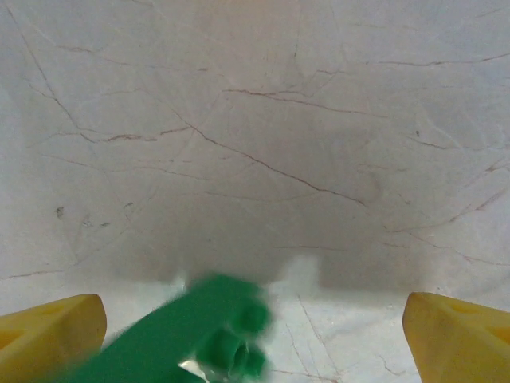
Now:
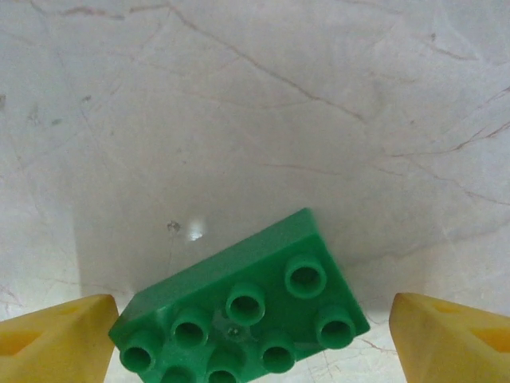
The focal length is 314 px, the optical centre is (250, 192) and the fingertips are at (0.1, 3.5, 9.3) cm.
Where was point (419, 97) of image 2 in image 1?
[411, 182]
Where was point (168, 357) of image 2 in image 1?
out of view
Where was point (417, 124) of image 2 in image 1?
[413, 204]
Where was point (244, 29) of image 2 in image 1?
[256, 141]
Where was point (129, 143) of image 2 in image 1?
[166, 237]
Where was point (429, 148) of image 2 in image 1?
[426, 222]
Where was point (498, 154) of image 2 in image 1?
[488, 223]
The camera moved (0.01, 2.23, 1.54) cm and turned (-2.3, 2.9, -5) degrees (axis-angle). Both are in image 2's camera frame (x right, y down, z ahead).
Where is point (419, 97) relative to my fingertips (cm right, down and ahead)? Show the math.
Match in image 1: (411, 182)
Lens distortion: small
With the camera's turn undone = (411, 182) rotated by (2.3, -2.9, 5) degrees = (392, 183)
Disparity in y = 183 − 97 = 86 px
Pixels from centre = 183 − 192 = -9 px
Depth = (focal length × move down − pixels from centre × move ahead) / disparity = (314 × 2.23 − (-9) × 1.54) / 86 = (700.22 − (-13.86)) / 86 = 714.08 / 86 = 8.3 cm
Right of the camera = (x − centre x) × depth / focal length = (419 − 250) × 8.3 / 314 = 4.5 cm
Down from the camera = (y − centre y) × depth / focal length = (97 − 192) × 8.3 / 314 = -2.5 cm
Offset = (right, down, depth) − fingertips = (4.5, -2.5, 8.3) − (0.1, 3.5, 9.3) = (4.4, -6.0, -1.0) cm
Is that point where the fingertips would close? no
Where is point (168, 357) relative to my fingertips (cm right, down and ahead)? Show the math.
Match in image 1: out of view, so can't triangulate
Depth ≈ 8.6 cm
Right of the camera = (x − centre x) × depth / focal length = (168 − 250) × 8.6 / 314 = -2.2 cm
Down from the camera = (y − centre y) × depth / focal length = (357 − 192) × 8.6 / 314 = 4.5 cm
Offset = (right, down, depth) − fingertips = (-2.2, 4.5, 8.6) − (0.1, 3.5, 9.3) = (-2.3, 1.0, -0.7) cm
Is that point where the fingertips would close? maybe
